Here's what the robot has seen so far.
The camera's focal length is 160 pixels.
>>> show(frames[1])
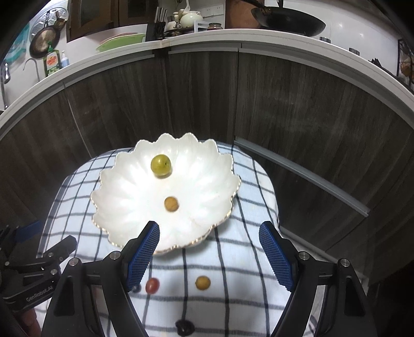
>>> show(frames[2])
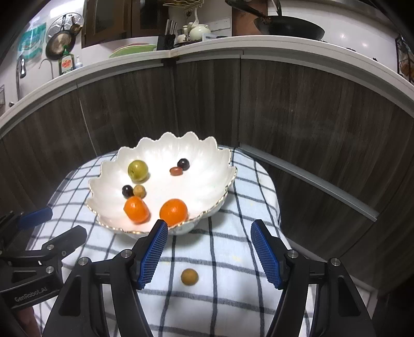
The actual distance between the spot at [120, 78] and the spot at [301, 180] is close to 77.4 centimetres.
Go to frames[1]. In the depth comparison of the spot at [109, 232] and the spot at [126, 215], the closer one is the spot at [109, 232].
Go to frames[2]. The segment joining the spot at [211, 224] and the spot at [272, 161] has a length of 35.9 centimetres.
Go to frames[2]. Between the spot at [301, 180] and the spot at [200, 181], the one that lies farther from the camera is the spot at [301, 180].
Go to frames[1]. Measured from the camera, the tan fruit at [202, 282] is 19.2 centimetres away.
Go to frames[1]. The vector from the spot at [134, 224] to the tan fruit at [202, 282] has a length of 16.5 centimetres.
